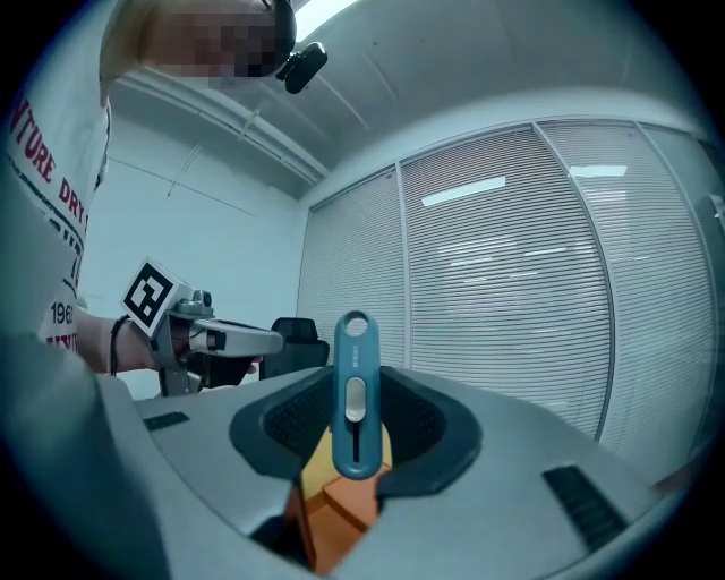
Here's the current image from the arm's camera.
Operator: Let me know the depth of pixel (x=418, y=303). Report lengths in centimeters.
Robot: 95.0 cm
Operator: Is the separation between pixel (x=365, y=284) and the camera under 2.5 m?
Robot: yes
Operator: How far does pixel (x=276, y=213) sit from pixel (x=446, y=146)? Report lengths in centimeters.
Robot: 179.9 cm
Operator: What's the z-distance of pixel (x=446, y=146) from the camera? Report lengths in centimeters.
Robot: 97.9 cm
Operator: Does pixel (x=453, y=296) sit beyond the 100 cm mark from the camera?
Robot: no
